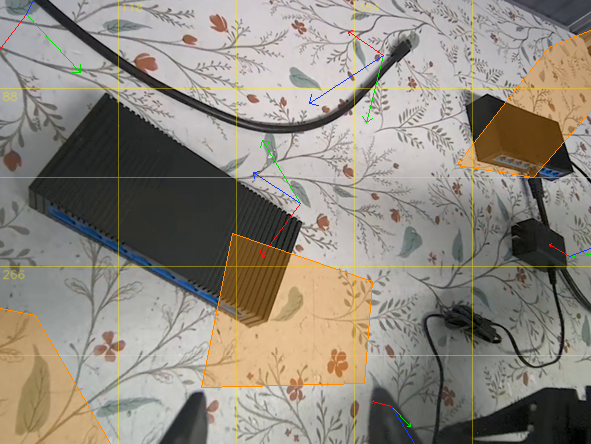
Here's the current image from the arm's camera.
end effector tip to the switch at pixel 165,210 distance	145 mm
